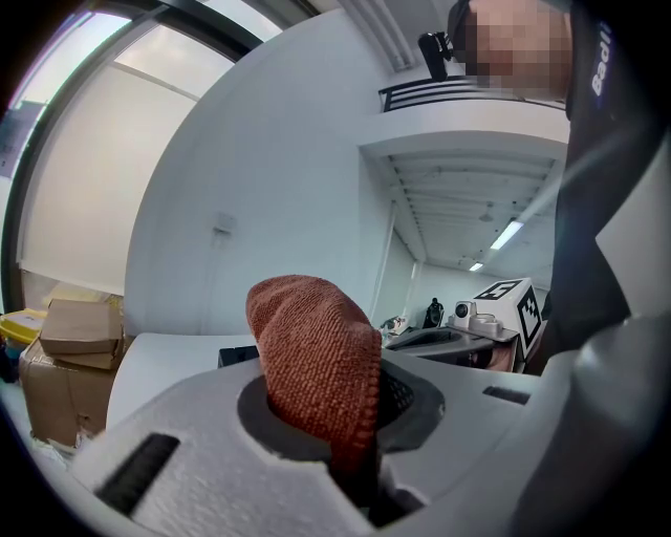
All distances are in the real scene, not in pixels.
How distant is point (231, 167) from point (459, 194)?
239.8 centimetres

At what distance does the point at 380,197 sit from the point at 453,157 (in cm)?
91.7

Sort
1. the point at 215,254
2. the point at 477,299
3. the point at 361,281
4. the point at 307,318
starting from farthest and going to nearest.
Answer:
the point at 361,281 → the point at 215,254 → the point at 477,299 → the point at 307,318

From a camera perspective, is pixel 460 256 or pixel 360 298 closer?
pixel 360 298

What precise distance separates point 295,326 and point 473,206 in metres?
2.687

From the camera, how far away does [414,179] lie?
5.729 feet

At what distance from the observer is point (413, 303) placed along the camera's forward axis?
4561 mm

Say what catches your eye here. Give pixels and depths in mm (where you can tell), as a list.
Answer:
- phone [236, 357]: 372 mm
- cloth [314, 357]

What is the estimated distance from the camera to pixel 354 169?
129.6cm

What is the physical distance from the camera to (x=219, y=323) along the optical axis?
0.652 m

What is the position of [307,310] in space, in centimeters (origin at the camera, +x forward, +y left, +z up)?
(7.7, 1.4, -2.1)

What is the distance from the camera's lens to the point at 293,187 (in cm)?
86.1

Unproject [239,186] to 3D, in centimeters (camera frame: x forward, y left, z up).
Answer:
(62.8, 45.6, 39.0)

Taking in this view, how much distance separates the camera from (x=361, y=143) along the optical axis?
1224 millimetres

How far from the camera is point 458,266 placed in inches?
153.59

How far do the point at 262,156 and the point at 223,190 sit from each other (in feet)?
0.908

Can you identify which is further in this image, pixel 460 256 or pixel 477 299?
pixel 460 256

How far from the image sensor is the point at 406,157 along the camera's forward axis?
1434 millimetres
